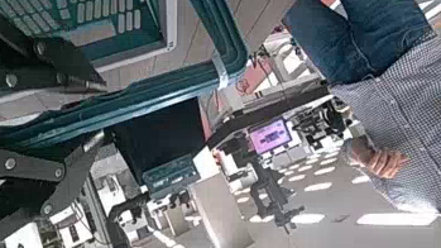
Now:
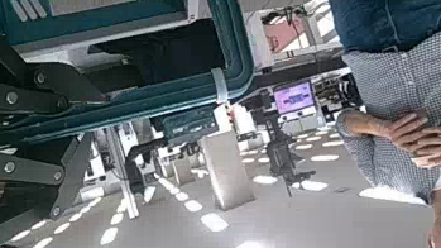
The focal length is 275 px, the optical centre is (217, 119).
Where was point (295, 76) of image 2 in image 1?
[268, 114]
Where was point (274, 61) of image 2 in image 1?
[244, 103]
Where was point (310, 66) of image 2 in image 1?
[281, 103]
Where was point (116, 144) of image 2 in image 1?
[96, 206]
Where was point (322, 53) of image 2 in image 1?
[292, 89]
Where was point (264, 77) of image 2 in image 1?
[237, 120]
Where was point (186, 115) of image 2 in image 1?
[165, 167]
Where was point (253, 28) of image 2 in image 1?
hidden
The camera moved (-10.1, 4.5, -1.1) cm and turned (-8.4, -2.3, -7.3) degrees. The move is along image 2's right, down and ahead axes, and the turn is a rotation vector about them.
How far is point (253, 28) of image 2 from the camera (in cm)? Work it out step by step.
Same point in image 1: hidden, so can't triangulate
Depth ≈ 201.1 cm
